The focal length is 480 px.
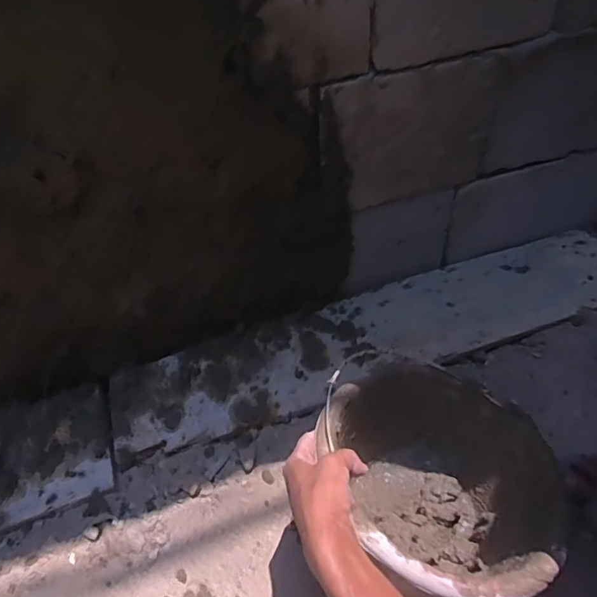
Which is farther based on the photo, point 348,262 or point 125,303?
point 348,262

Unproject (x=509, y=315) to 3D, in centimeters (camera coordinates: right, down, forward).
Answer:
(35.0, 2.8, 80.5)

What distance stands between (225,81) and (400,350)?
18.75 inches

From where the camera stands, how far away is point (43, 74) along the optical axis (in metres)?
0.46

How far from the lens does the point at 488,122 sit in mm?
717

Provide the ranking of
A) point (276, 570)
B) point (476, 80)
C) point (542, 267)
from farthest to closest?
point (542, 267) > point (476, 80) > point (276, 570)

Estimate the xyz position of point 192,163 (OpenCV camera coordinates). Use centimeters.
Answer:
(-12.7, -16.1, 56.4)

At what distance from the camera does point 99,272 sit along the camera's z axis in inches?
25.23

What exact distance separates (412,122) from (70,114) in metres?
0.43

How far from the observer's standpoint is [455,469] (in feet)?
2.05

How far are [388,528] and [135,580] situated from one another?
1.040 feet

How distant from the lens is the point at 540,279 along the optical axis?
2.783 feet

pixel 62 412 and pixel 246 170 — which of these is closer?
pixel 246 170

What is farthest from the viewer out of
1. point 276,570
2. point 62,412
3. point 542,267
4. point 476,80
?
point 542,267

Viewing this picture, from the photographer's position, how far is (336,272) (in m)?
0.81

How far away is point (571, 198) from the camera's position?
0.87 meters

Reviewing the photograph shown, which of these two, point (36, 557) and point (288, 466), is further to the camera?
point (36, 557)

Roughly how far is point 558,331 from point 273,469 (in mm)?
506

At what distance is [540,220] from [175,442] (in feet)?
2.43

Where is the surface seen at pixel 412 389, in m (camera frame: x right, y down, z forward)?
(0.138, 0.110, 0.585)

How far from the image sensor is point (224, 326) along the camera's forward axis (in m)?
0.80

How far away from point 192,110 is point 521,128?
51.3 cm

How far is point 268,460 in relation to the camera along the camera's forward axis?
2.209 feet
